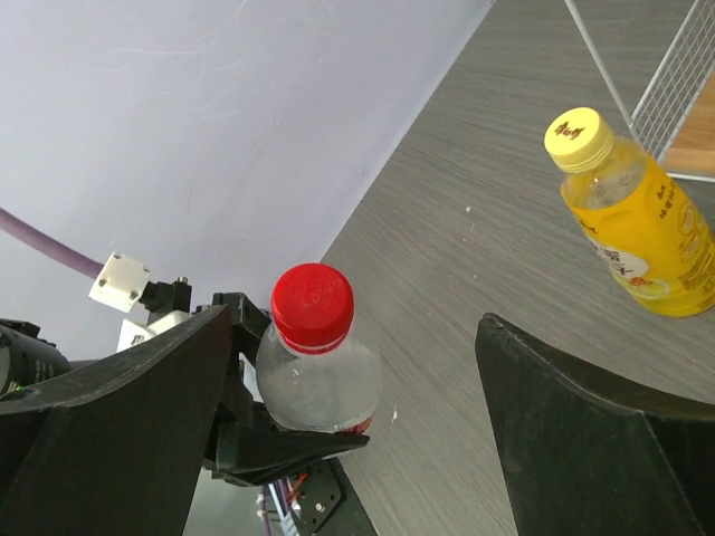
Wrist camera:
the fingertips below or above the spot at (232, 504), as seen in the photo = above
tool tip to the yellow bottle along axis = 10.0 centimetres
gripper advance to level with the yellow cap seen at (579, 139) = 11.1 centimetres
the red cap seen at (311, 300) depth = 16.1 centimetres
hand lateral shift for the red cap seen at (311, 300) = left by 1.5 centimetres
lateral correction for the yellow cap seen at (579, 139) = right by 11.5 centimetres
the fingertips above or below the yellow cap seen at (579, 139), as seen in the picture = below
